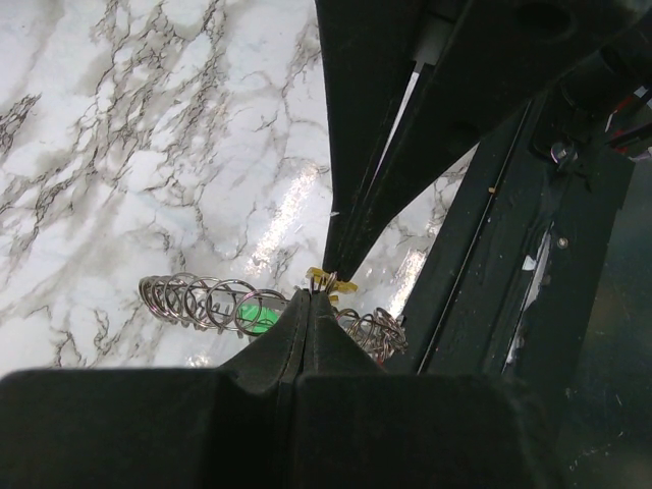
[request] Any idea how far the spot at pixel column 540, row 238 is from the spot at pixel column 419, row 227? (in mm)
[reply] 124 millimeters
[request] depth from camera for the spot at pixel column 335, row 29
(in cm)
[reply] 7.7 centimeters
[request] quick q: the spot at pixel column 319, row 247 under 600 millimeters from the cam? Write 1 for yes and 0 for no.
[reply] 1
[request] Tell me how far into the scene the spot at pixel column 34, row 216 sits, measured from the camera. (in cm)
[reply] 32.2 centimeters
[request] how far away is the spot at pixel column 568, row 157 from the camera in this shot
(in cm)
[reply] 41.1 centimeters
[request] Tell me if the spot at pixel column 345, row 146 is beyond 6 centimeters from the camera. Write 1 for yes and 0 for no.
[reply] 1
